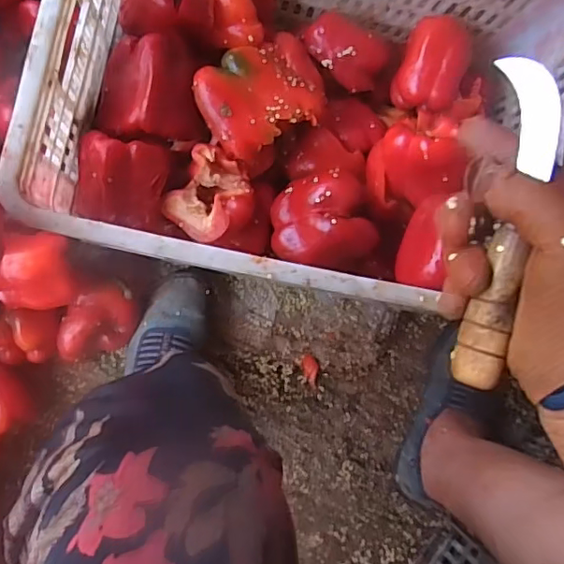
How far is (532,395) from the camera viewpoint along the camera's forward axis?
0.305 metres

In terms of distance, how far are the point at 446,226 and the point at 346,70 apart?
0.389m

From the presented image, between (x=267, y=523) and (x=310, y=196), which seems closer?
(x=267, y=523)

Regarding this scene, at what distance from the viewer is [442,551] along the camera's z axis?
75.2 centimetres

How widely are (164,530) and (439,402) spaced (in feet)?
1.680

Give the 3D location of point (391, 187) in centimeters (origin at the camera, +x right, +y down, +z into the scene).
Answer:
(11.9, -10.5, 63.0)

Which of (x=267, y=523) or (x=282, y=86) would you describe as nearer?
(x=267, y=523)

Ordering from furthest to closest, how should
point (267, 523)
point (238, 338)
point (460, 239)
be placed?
point (238, 338)
point (460, 239)
point (267, 523)

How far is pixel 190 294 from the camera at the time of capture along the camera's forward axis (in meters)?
0.705

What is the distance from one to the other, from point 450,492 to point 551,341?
0.382 metres

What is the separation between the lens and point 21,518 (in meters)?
0.344

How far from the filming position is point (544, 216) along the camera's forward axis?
0.922 ft

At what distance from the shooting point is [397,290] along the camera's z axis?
46.5 cm

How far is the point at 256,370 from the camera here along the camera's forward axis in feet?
2.426

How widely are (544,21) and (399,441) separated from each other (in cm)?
52.9

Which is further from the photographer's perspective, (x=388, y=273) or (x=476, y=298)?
(x=388, y=273)

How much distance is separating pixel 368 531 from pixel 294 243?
1.343ft

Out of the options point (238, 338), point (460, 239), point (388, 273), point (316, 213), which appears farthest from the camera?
point (238, 338)

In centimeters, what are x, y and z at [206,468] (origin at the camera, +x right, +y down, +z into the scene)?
(-3.8, 9.0, 28.5)

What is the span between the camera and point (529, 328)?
29.6 centimetres

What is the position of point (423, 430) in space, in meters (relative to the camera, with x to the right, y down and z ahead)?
(0.169, 0.178, 0.728)

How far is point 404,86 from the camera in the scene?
653 millimetres

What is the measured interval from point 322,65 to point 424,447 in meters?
0.463
